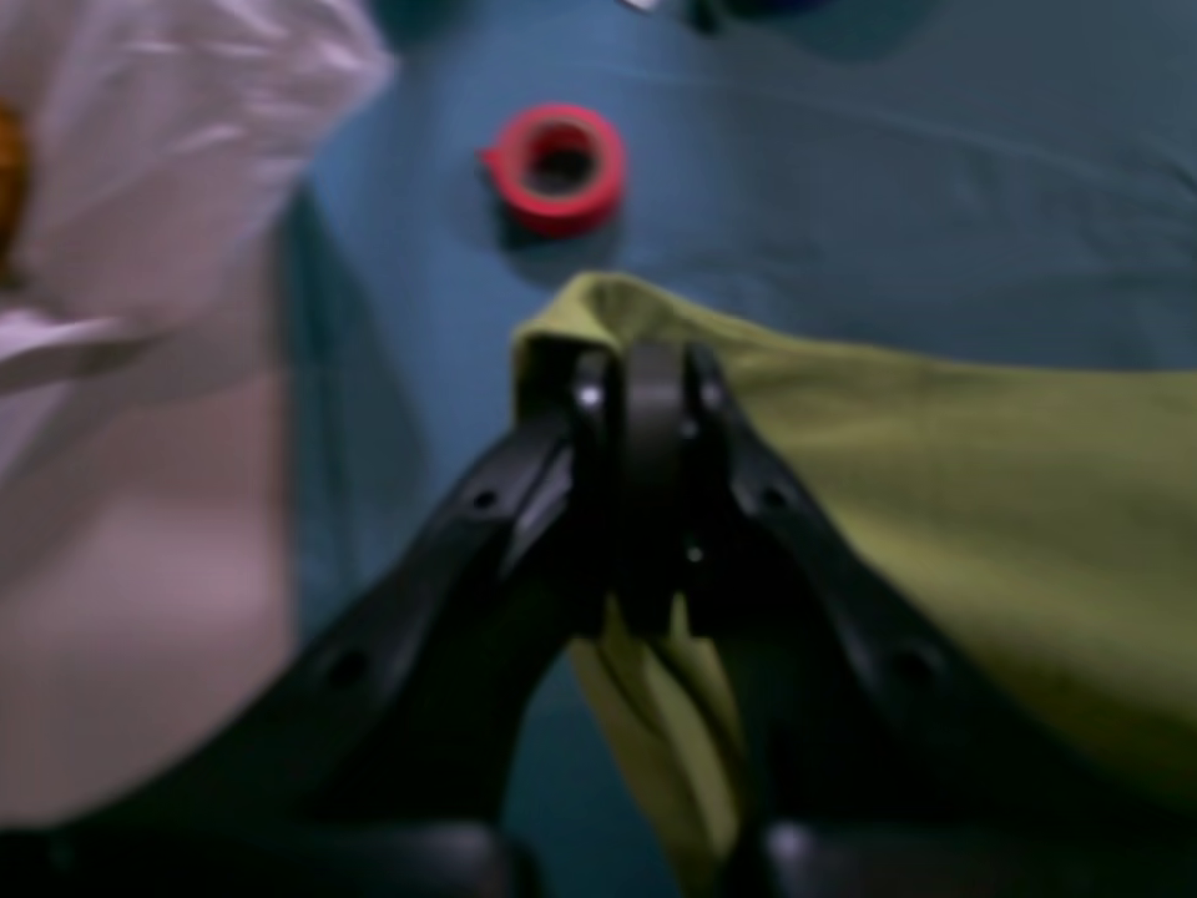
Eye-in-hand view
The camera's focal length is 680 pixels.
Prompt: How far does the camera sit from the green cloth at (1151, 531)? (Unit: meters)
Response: 0.197 m or so.

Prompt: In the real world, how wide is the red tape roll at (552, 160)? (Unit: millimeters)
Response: Probably around 49 mm.

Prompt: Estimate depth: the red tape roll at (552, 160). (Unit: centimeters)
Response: The red tape roll at (552, 160) sits about 26.0 cm away.

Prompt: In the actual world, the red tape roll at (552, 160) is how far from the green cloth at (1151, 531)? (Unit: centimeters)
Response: Approximately 23.7 cm.

